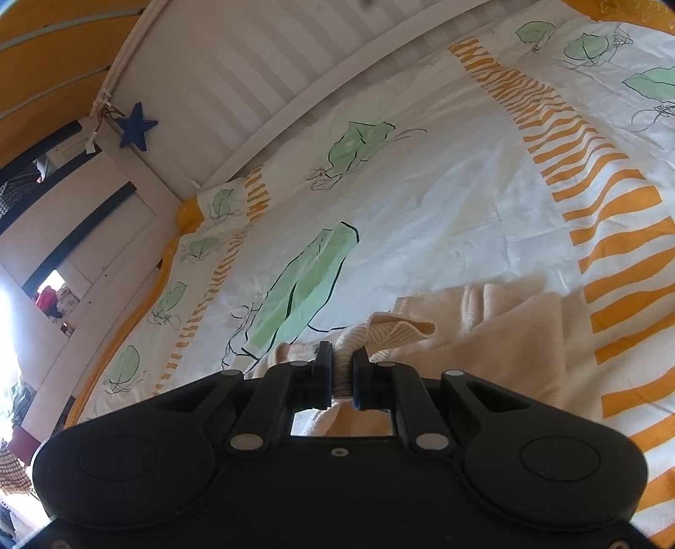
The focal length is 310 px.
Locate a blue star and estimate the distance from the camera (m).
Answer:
(135,126), 1.070 m

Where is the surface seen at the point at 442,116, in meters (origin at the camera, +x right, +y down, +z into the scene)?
(0.204, -0.322, 0.557)

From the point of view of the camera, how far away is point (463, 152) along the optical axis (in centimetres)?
40.3

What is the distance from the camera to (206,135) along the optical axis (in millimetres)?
1127

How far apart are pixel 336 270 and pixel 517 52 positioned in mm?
737

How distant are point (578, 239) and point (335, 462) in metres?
0.238

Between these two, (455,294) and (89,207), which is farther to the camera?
(89,207)

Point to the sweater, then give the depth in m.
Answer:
[485, 334], 0.184 m

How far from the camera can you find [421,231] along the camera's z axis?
0.338 m

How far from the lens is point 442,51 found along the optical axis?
2.310ft

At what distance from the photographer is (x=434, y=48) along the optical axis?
2.555ft

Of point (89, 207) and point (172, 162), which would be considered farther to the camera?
point (172, 162)

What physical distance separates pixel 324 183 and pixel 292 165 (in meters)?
0.238

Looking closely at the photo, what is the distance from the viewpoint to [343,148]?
0.845 meters

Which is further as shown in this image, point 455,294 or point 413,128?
point 413,128

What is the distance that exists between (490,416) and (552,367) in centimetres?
11.5

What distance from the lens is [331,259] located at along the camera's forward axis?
444 mm

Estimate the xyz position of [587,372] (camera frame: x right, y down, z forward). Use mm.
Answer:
(136, 53, 128)

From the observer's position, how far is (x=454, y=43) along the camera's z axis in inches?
27.26
